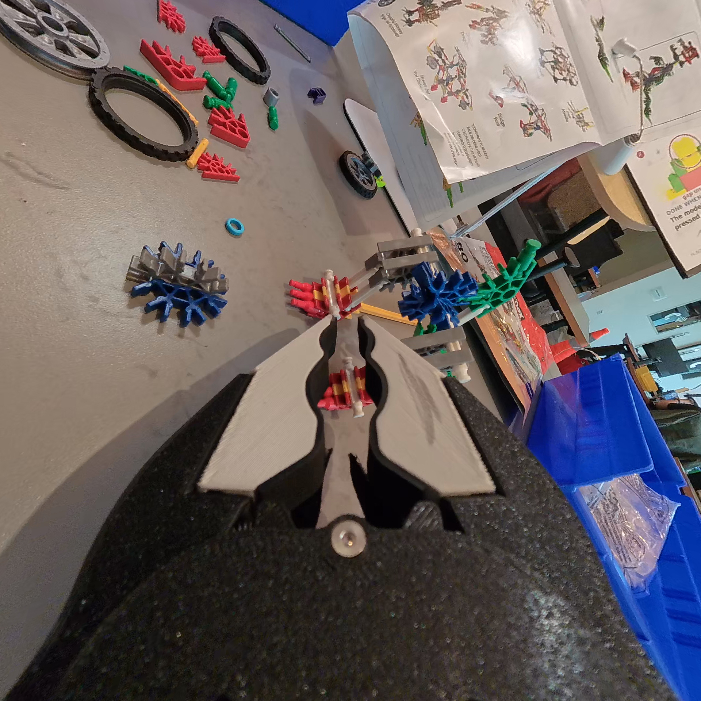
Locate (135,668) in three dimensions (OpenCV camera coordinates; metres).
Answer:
(-0.028, 0.041, 0.038)

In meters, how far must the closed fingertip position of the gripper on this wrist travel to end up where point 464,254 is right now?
0.33

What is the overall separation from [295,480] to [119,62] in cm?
22.3

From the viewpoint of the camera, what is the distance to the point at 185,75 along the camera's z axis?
0.17m

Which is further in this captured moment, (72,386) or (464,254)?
(464,254)

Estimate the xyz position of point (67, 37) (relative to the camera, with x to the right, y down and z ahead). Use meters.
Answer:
(-0.126, -0.140, 0.132)

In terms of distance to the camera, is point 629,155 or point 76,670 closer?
point 76,670

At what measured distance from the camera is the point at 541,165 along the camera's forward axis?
233 mm

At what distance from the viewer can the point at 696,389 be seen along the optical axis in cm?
394.8

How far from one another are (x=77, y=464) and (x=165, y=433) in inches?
0.97

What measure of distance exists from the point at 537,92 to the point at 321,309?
0.700ft

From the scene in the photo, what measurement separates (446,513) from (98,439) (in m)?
0.11

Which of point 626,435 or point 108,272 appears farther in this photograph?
point 626,435

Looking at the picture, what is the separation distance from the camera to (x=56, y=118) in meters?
0.12

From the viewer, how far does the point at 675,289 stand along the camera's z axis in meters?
4.97

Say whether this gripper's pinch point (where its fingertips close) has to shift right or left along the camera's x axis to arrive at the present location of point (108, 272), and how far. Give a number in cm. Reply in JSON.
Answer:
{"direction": "left", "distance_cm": 9.5}

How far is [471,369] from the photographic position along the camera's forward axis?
310mm

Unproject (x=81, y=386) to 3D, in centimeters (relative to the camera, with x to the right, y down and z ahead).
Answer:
(-9.0, 1.2, 9.8)

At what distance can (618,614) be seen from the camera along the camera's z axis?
0.05 meters

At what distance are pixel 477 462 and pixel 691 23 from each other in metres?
0.43

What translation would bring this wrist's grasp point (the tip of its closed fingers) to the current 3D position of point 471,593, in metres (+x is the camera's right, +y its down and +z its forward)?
(0.018, 0.052, -0.107)

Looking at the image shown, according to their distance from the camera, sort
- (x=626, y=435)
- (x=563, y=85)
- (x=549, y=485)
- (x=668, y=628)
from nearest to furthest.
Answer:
(x=549, y=485)
(x=563, y=85)
(x=626, y=435)
(x=668, y=628)

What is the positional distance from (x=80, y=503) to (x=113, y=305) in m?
0.07

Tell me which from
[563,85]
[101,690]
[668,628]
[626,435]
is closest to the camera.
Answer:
[101,690]

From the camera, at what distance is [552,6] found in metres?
0.22

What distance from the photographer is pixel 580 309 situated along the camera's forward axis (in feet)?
5.58

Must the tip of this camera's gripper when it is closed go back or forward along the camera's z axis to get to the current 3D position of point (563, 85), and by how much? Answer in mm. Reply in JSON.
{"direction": "forward", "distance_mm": 55}
